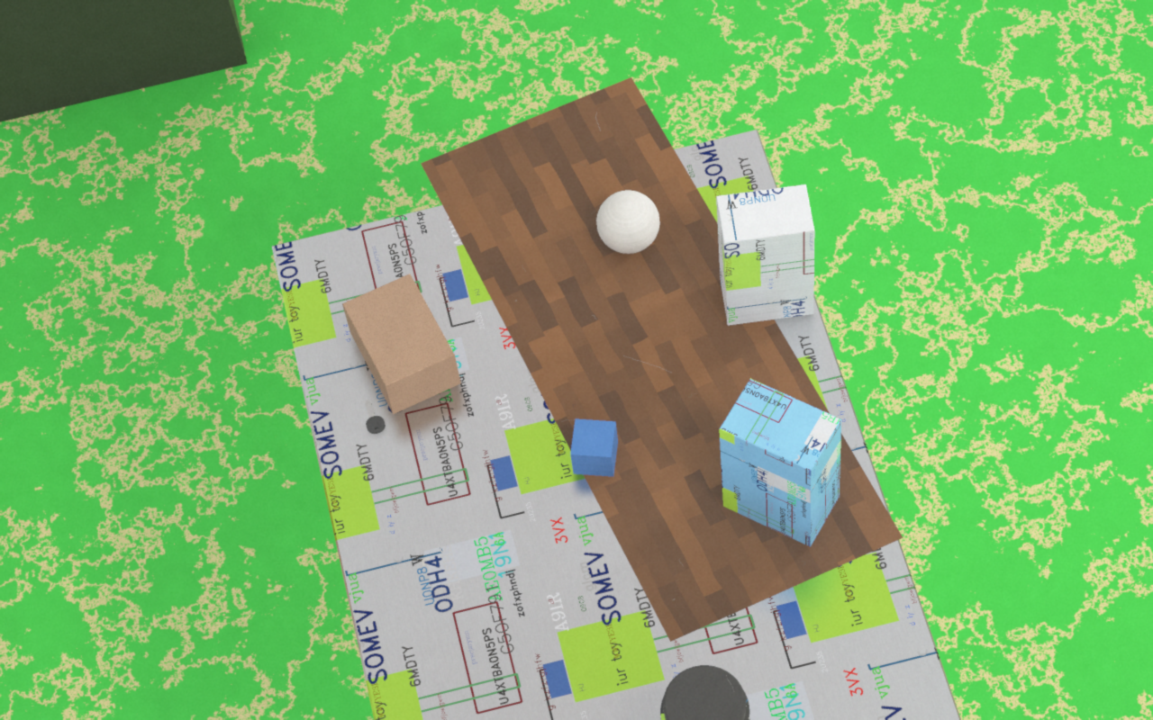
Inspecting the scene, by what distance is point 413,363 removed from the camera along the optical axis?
2.647 meters

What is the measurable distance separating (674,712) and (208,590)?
1.279 m

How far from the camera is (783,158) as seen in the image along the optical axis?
12.440 feet

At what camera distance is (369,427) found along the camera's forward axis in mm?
2677

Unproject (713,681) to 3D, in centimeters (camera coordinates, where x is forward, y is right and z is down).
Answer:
(237.3, 12.5, 29.4)

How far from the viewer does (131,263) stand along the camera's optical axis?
3.781 m

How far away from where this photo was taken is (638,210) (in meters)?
2.717

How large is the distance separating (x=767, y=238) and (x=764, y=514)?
0.896ft

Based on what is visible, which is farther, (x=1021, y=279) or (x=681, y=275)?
(x=1021, y=279)

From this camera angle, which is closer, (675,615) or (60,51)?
(675,615)

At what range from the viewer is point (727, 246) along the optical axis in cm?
258.3

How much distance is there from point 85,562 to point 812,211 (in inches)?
44.85

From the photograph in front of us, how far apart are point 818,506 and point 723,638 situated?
15.8cm

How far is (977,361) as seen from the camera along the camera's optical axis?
3.594 m

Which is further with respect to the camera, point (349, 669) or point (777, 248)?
point (349, 669)

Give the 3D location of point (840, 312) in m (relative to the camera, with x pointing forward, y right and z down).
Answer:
(3.650, 0.371, -0.066)

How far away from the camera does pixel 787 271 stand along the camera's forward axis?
8.643ft
